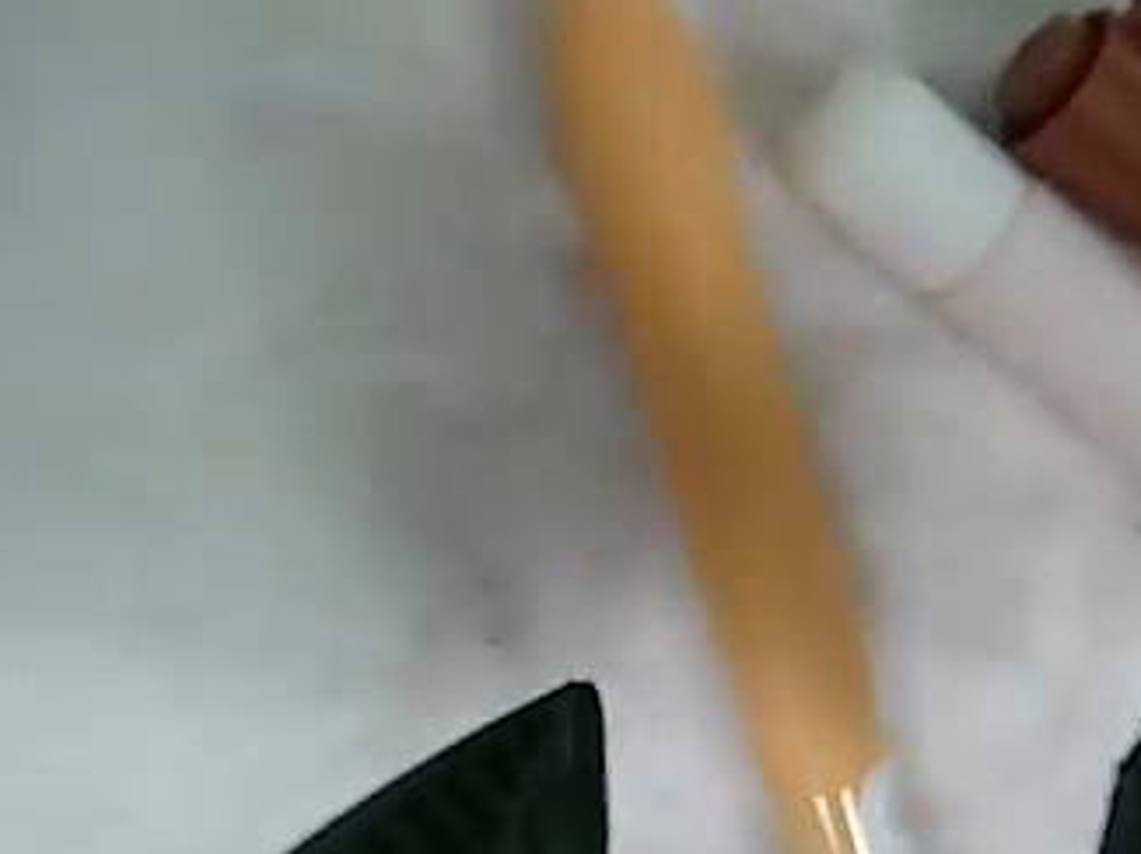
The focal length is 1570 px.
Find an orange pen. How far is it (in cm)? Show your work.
Pixel: (645, 152)
Opposite edges: (712, 629), (849, 585)
Size in the image = sqrt((849 - 712)**2 + (629 - 585)**2) = 144 px
Actual size ~ 1.2 cm
Depth = focal length * actual size / size in the image = 1570 * 1.2 / 144 = 13.1 cm
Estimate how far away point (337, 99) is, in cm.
11.8
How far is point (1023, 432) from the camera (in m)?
0.135
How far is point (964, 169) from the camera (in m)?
0.121
